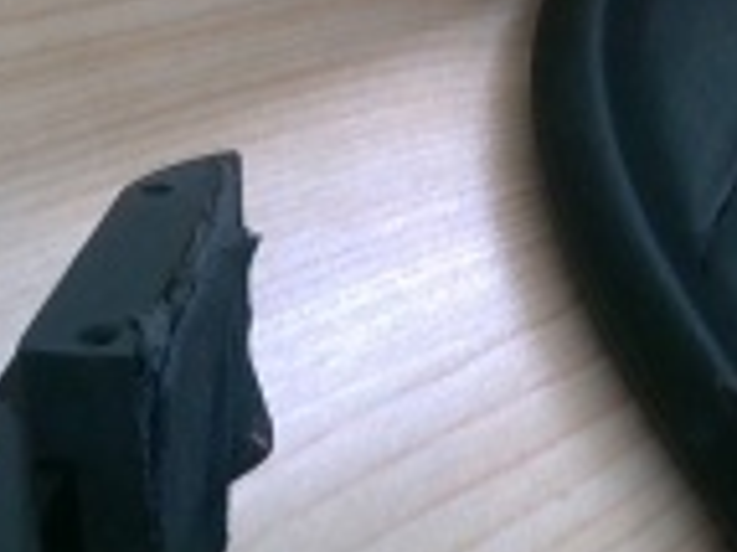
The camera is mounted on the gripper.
In camera coordinates, the surface at (420, 492) has a depth of 17.8 cm.
The estimated depth of the surface at (18, 95) from the camera is 18.7 cm.
The surface at (677, 177) lies at roughly 19.3 cm from the camera.
The estimated depth of the surface at (543, 420) from the camera is 18.8 cm.
The depth of the surface at (724, 441) is 17.4 cm.
The scene depth at the surface at (141, 270) is 8.7 cm.
From the look of it, the surface at (404, 482) is 17.8 cm from the camera.
